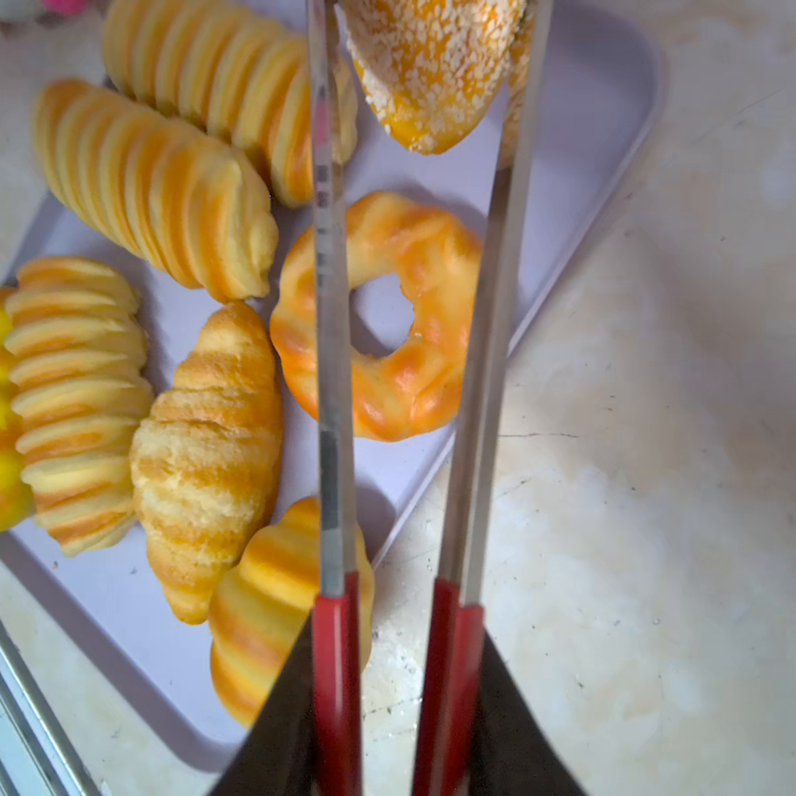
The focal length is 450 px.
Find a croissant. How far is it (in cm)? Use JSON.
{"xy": [207, 440], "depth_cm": 18.8}
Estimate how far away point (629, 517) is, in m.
0.189
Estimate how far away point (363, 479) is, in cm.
21.4
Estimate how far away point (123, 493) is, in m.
0.215
